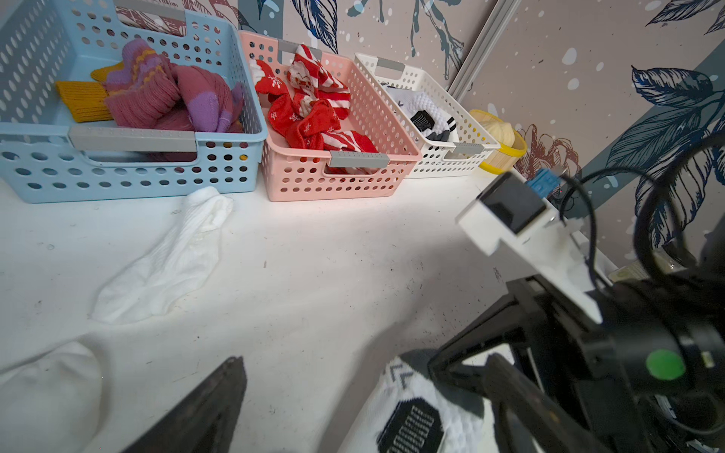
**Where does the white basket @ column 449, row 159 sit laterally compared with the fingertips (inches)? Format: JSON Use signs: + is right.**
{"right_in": 6.3}

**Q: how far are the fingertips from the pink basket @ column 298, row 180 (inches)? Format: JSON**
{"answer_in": 9.7}

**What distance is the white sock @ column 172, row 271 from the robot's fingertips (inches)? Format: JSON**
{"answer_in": 7.9}

